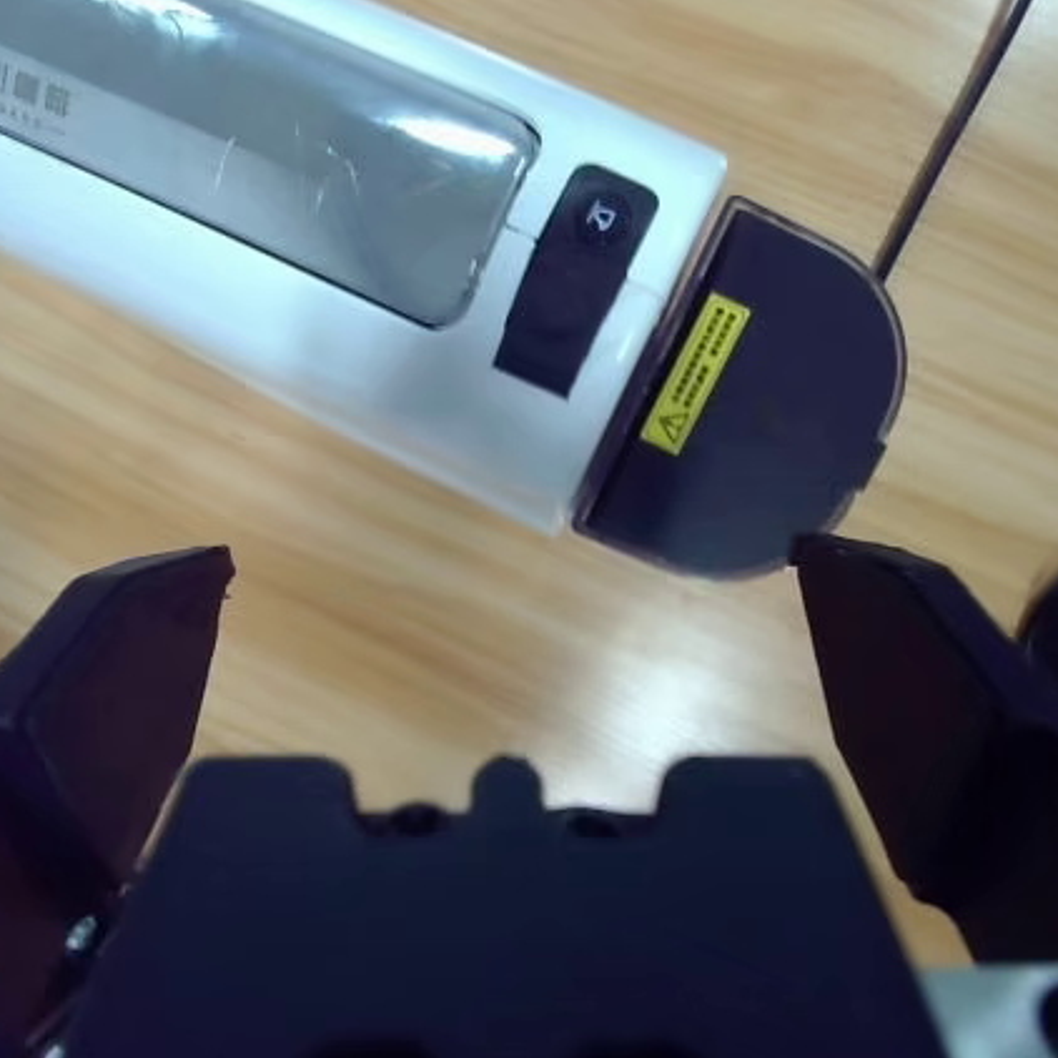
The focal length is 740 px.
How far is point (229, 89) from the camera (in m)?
0.167
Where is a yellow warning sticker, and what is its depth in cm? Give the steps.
Pixel: (723, 319)
Edge pixels: (659, 448), (731, 302)
Size in pixels = √((731 - 659)² + (448 - 302)²) = 163 px
Physical size ≈ 4.5 cm
Distance from the camera = focal length · physical size / size in pixels = 740 · 4.5 / 163 = 20.4 cm
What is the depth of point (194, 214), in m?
0.175
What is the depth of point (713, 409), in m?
0.215
